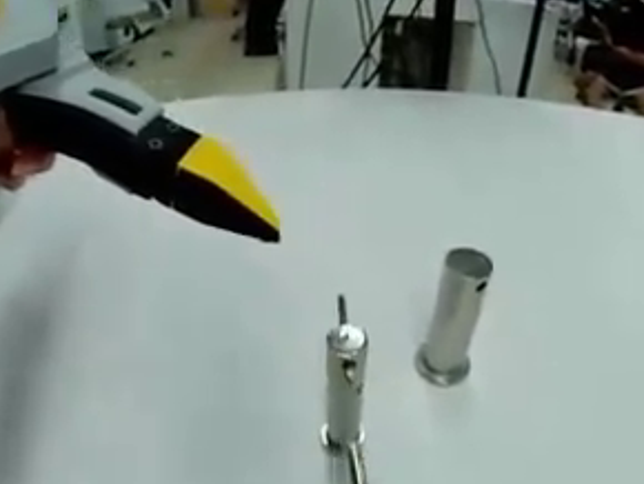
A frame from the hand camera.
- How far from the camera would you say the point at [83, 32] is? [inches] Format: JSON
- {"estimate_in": 122.2}
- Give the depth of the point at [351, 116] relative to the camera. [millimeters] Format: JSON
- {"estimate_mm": 464}
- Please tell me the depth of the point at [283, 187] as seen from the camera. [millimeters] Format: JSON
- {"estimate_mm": 350}
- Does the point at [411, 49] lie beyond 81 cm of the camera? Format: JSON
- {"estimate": true}
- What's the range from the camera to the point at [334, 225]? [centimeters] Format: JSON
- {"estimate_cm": 31.0}
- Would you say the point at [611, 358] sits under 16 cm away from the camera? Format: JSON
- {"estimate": false}
